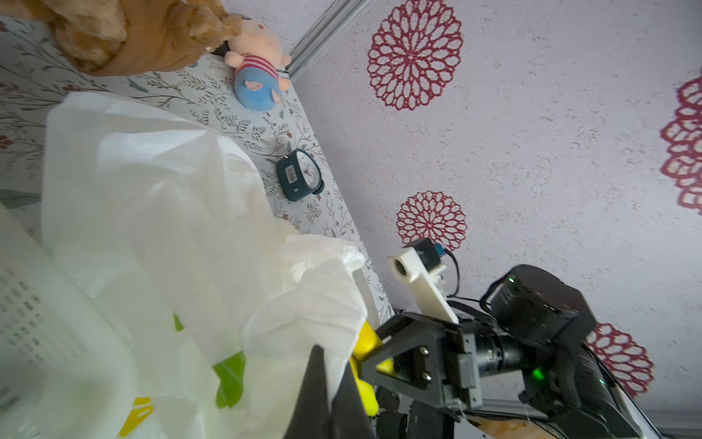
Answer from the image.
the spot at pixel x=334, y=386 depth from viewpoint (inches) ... 2.8
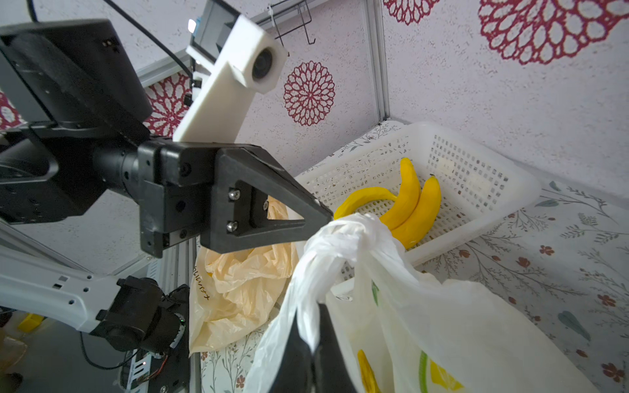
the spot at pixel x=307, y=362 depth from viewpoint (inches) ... 2.6
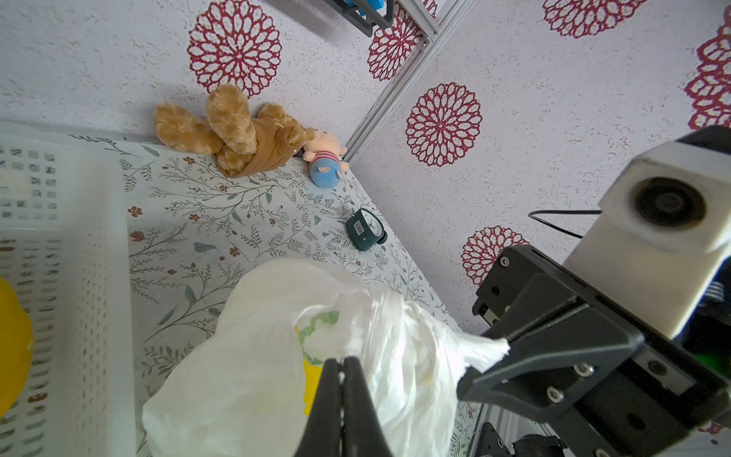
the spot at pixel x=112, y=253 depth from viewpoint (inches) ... 8.7
